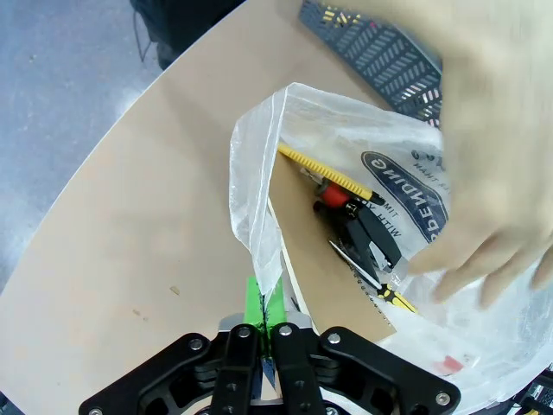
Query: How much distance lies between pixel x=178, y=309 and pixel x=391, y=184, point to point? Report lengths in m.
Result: around 0.286 m
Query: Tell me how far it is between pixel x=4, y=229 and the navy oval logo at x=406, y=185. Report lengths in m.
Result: around 1.613 m
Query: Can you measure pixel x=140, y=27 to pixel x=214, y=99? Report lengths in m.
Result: around 1.181 m
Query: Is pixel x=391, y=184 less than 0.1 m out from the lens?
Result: no
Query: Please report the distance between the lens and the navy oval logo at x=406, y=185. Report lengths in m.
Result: around 0.302 m
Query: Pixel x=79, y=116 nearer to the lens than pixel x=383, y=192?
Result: no
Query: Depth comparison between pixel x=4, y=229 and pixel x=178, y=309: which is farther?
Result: pixel x=4, y=229
